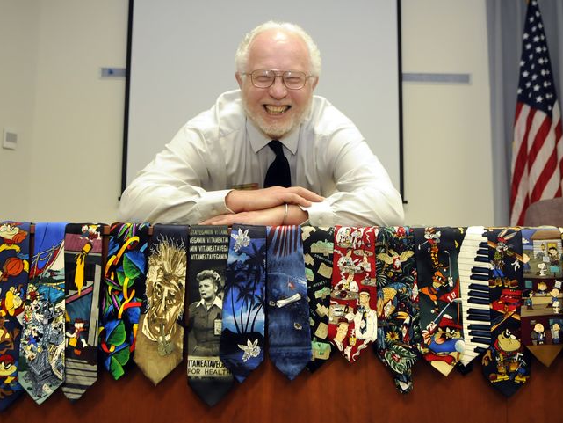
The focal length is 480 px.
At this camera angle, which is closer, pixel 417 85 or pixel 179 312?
pixel 179 312

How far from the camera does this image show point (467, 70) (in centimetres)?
309

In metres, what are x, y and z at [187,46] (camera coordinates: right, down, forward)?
(-0.60, -1.05, 3.09)

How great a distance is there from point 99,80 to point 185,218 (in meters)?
2.33

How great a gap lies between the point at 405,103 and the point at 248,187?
1.87 metres

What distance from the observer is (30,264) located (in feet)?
2.89

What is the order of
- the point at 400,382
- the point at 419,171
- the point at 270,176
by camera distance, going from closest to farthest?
the point at 400,382
the point at 270,176
the point at 419,171

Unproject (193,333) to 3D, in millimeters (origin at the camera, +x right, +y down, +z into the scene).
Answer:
(-152, 212, 844)

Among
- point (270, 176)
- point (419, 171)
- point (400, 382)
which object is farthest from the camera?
point (419, 171)

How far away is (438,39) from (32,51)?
2595mm

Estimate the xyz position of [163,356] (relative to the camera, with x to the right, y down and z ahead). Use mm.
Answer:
(-201, 248, 836)

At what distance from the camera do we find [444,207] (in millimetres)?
3040

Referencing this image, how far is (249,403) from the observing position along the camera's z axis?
838mm

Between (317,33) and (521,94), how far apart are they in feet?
4.31

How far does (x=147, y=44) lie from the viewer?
3.09 m

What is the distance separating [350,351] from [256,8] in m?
2.75

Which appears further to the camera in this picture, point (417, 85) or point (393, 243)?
point (417, 85)

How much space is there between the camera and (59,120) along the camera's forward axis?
3.16m

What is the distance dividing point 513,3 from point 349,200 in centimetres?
269

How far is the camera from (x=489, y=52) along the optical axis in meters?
3.08

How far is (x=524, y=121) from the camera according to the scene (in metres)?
2.91

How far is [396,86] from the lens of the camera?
303cm
